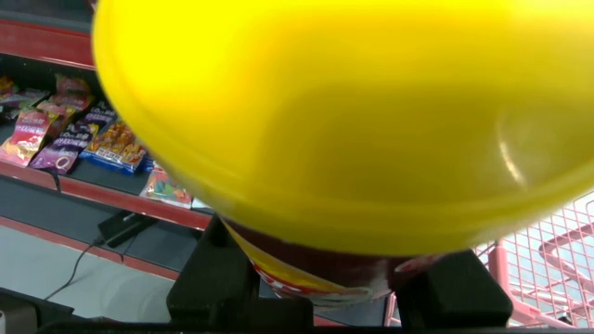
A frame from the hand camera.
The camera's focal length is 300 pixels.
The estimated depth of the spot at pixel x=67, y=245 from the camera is 1.077 m.
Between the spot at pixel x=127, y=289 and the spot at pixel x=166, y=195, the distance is 0.564 m.
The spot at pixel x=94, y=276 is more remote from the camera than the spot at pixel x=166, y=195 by 0.361 m.
